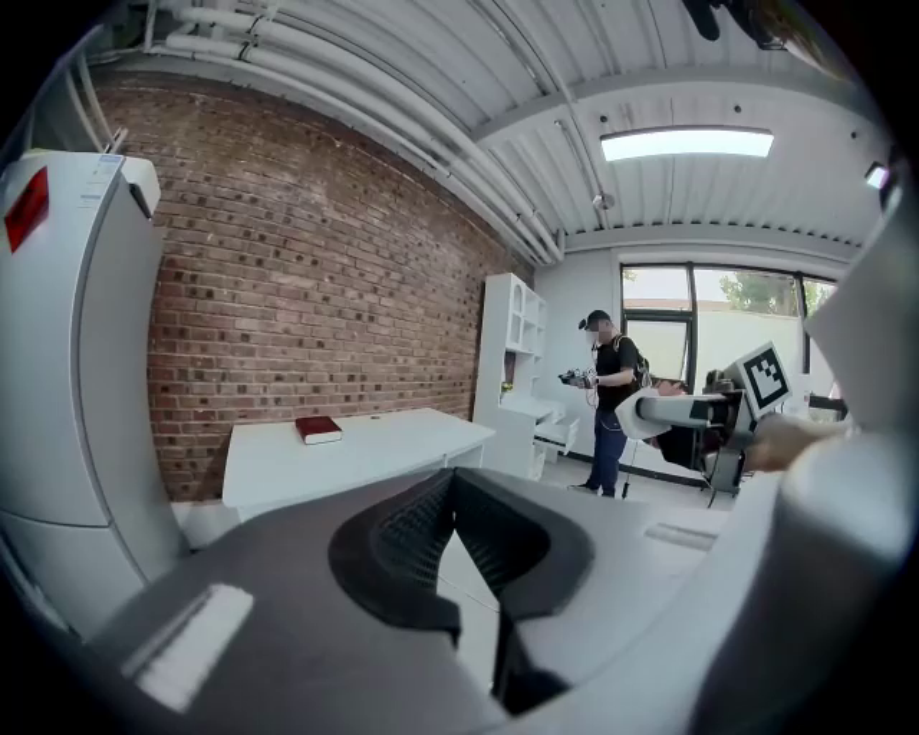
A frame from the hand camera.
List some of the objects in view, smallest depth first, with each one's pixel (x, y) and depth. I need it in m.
red book: [316, 429], 0.801 m
white cabinet: [526, 427], 1.647 m

